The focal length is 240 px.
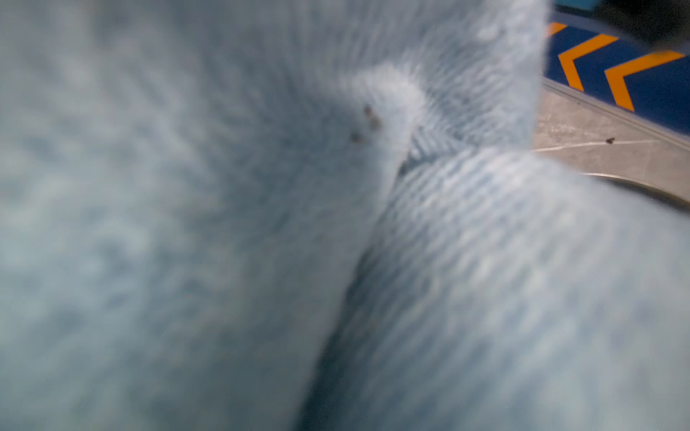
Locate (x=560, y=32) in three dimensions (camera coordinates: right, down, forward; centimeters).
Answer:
(42.5, -31.9, 45.8)

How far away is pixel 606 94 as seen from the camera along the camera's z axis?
1.454 ft

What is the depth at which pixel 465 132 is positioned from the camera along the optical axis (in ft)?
0.203

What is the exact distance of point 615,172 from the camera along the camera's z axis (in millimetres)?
337

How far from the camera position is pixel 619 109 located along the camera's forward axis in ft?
1.372

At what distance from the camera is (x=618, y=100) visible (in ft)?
1.413

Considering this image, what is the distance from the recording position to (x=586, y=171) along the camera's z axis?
348 mm

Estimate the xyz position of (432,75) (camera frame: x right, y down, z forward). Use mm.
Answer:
(24, -31, 60)

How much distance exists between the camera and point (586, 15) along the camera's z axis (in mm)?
415

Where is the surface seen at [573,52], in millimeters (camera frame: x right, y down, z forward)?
(447, -281, 457)

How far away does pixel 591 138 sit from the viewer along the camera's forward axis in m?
0.371

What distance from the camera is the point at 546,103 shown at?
0.427 m
